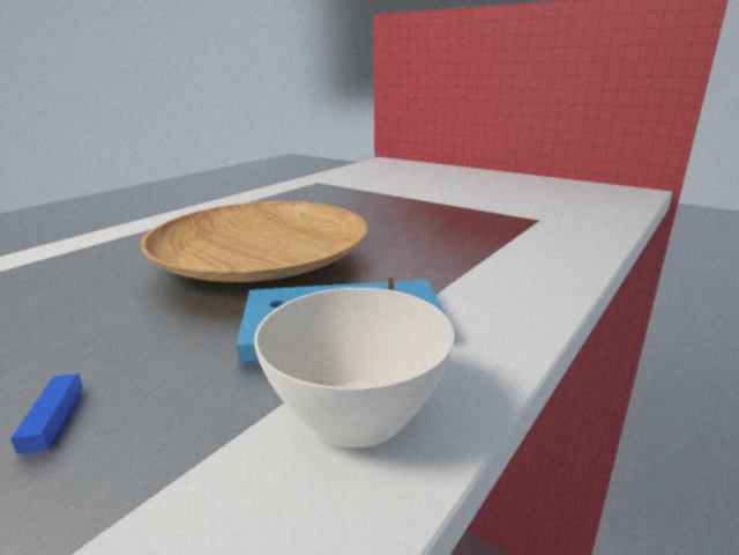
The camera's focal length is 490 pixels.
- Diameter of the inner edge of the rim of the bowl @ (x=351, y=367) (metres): 0.105
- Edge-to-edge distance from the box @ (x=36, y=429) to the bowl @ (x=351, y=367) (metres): 0.123
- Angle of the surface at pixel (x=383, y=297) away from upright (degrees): 10
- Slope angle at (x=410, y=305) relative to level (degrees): 80
